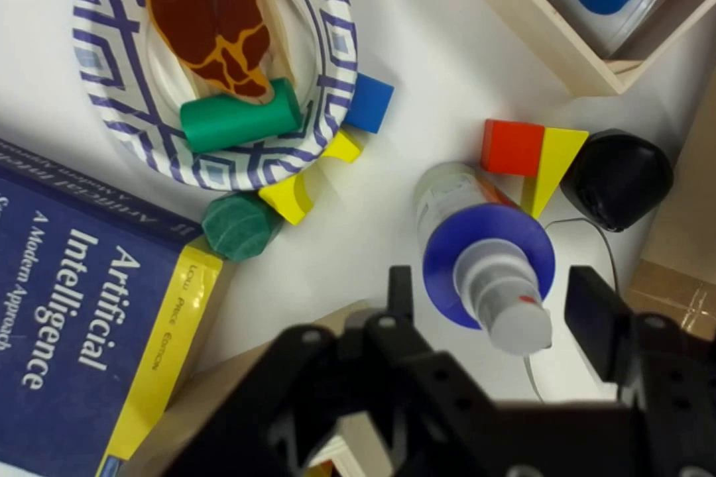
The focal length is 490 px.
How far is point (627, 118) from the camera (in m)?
0.30
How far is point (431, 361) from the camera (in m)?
0.10
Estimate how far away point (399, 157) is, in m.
0.31
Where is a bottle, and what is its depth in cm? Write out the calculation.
Position in the image: (485, 246)
Edges: (422, 266), (552, 252)
Size in pixels = √((552 - 422)² + (266 - 252)²) = 131 px
Physical size ≈ 5.7 cm
Depth = focal length × physical size / size in pixels = 490 × 5.7 / 131 = 21.3 cm
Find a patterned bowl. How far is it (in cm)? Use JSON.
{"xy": [138, 90], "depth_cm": 27.0}
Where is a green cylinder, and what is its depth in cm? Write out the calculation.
Position in the image: (223, 123)
Edges: (183, 131), (297, 102)
Size in pixels = √((297 - 183)² + (131 - 102)²) = 118 px
Physical size ≈ 6.3 cm
Depth = focal length × physical size / size in pixels = 490 × 6.3 / 118 = 26.2 cm
